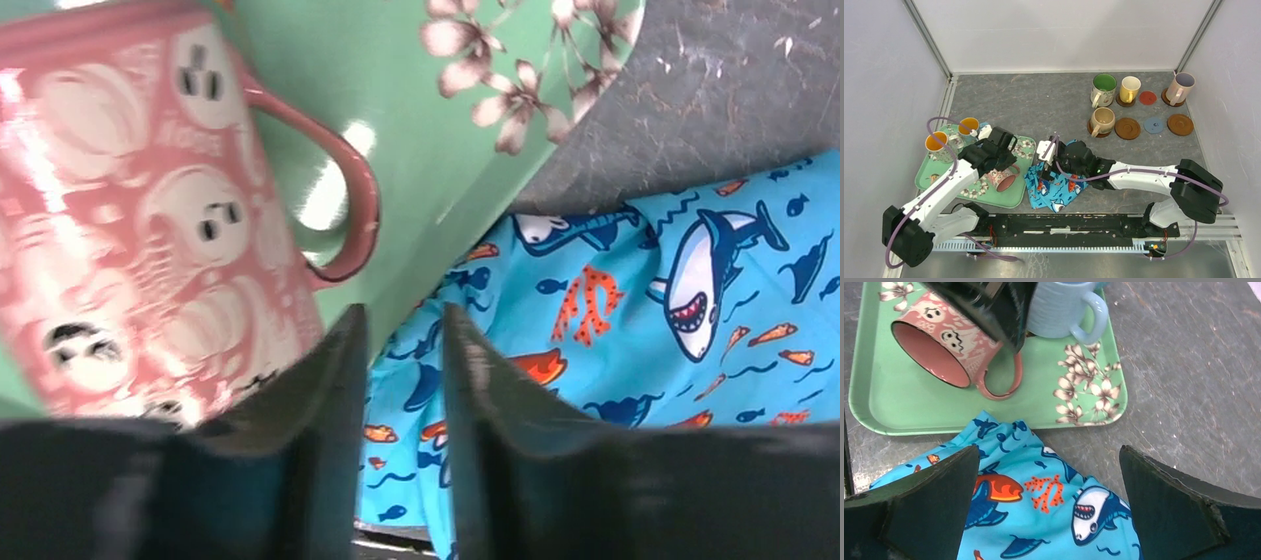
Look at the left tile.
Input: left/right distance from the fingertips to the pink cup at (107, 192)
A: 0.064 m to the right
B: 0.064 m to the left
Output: B
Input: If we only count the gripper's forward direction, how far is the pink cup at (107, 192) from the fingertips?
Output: 0.008 m
